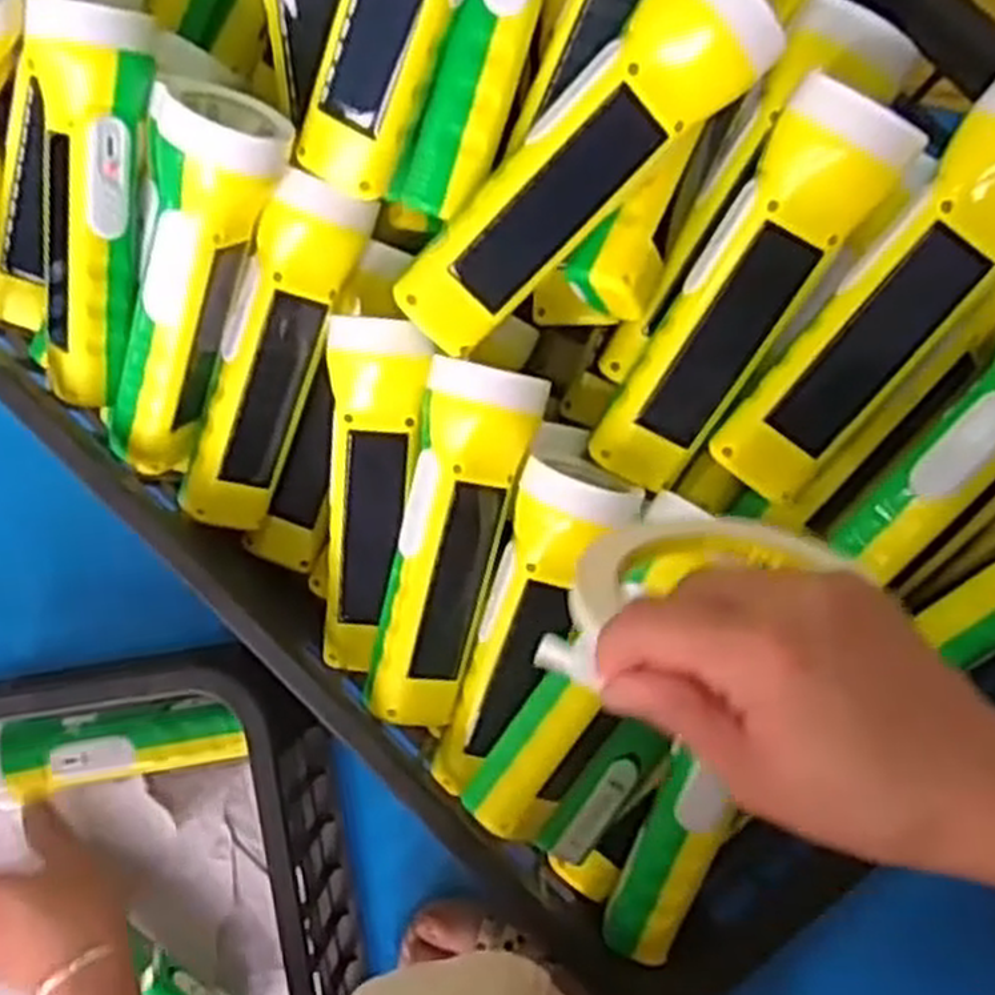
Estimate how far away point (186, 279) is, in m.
0.444
